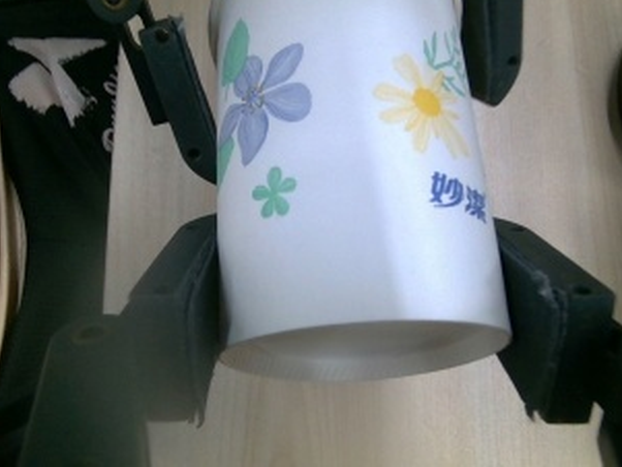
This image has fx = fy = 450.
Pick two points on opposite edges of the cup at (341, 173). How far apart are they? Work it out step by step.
Physical span ~ 4.4 cm
Opposite edges: (217, 178), (481, 168)
Span in the image = sqrt((481 - 217)**2 + (178 - 168)**2) = 264 px
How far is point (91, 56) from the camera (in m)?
0.302
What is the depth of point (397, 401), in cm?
16.4
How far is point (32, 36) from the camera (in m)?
0.324
